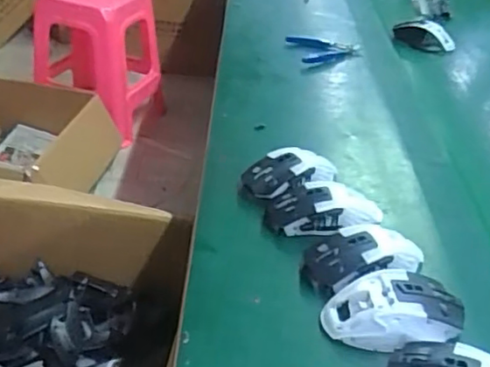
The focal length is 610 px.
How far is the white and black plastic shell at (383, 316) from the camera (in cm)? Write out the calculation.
Opposite edges: (319, 313), (465, 312)
Real span across the view: about 12.0 cm
Span in pixels = sqrt((465 - 319)^2 + (313 - 312)^2) = 146 px
Distance = focal length * real span / span in pixels = 610 * 12.0 / 146 = 50.1 cm
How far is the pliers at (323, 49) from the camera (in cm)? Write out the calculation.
Opposite edges: (285, 41), (358, 51)
Real span across the view: about 12.4 cm
Span in pixels = sqrt((358 - 285)^2 + (51 - 41)^2) = 74 px
Distance = focal length * real span / span in pixels = 610 * 12.4 / 74 = 102.2 cm
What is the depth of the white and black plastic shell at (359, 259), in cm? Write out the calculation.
Opposite edges: (299, 278), (417, 245)
Real span across the view: about 11.2 cm
Span in pixels = sqrt((417 - 299)^2 + (278 - 245)^2) = 123 px
Distance = focal length * real span / span in pixels = 610 * 11.2 / 123 = 55.5 cm
